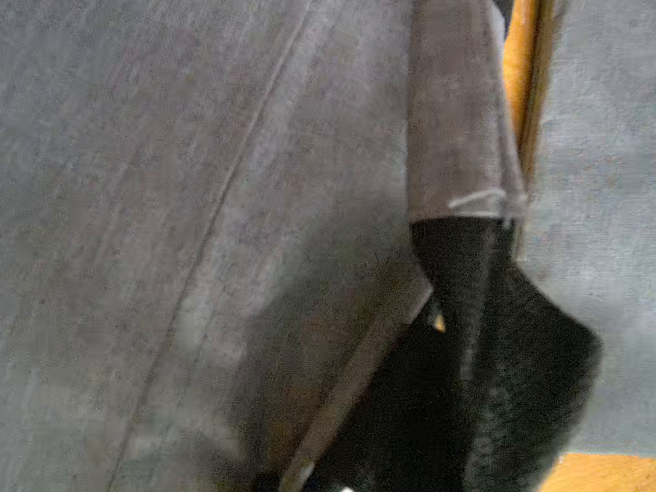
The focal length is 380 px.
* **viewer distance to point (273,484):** 8 centimetres
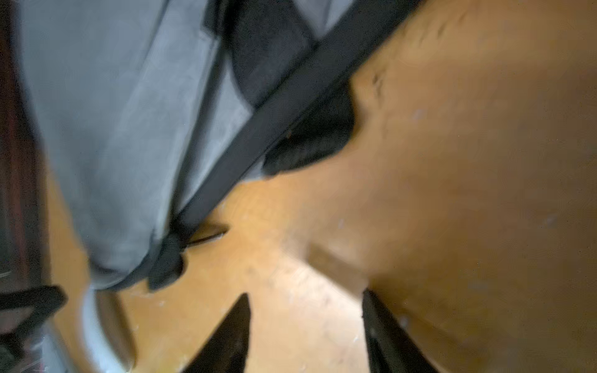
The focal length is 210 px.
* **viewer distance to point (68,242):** 32 centimetres
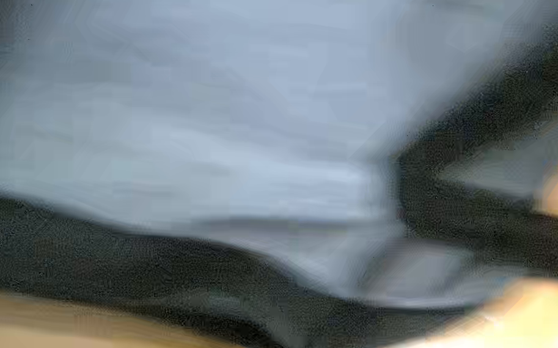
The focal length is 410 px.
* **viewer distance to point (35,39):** 8 centimetres
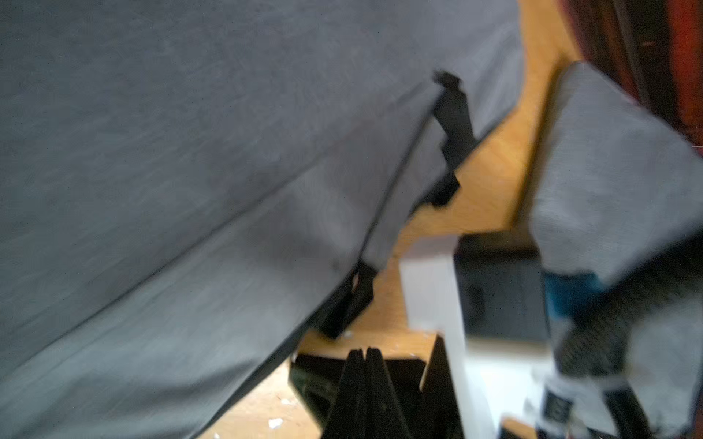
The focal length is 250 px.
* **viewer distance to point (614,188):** 31 centimetres
